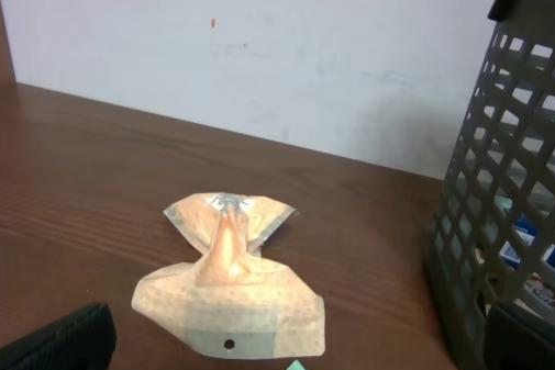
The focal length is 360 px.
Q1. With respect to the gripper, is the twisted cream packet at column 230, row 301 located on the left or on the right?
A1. left

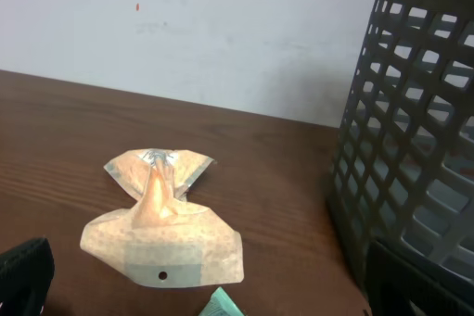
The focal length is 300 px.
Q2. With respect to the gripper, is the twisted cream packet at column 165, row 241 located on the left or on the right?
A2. left

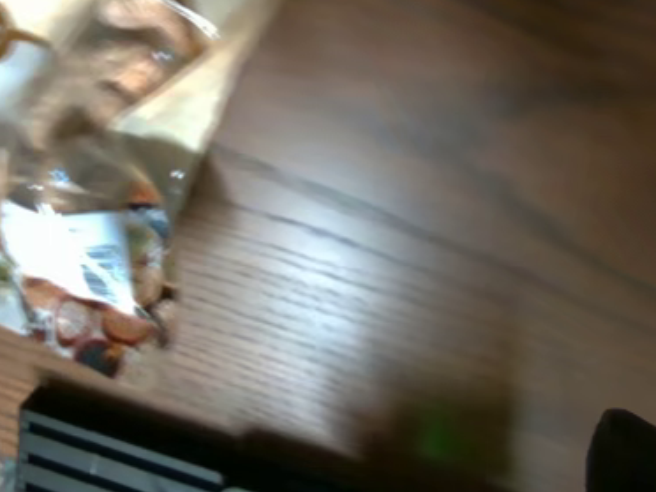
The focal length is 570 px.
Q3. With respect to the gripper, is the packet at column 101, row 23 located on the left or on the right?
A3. left

